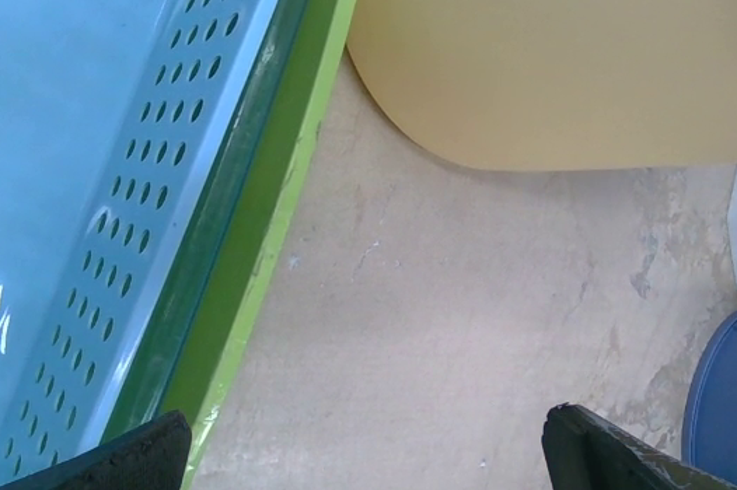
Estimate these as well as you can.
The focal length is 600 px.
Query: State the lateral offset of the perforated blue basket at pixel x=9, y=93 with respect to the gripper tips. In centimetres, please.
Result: Estimate: 13.6 centimetres to the left.
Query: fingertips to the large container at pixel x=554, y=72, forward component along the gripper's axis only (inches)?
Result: About 5.8 inches along the axis.
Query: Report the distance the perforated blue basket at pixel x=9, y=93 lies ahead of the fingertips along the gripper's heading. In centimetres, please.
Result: Approx. 12.3 centimetres.
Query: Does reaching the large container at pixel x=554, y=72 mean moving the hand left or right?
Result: Right, that's it.
